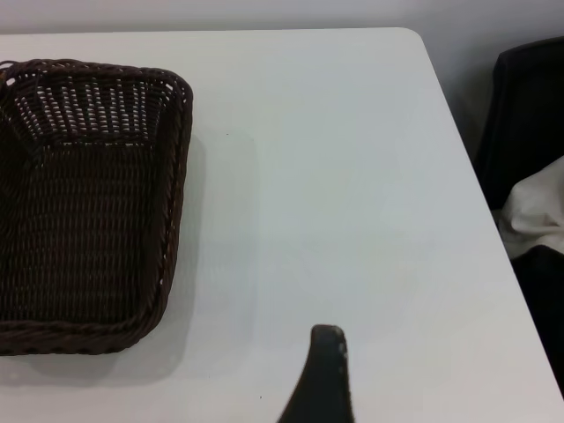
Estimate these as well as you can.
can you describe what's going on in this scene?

a white tabletop is seen from above, mostly bare, with an empty dark woven basket on its left side. a dark gripper tip pokes in from the bottom edge. off the right side of the table there's something black with some whitish material on it.

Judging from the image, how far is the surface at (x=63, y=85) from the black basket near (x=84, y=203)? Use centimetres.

12.3

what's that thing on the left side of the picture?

it's an empty dark brown woven basket.

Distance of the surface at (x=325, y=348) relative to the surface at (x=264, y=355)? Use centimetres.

37.3

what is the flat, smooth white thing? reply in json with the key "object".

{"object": "tabletop"}

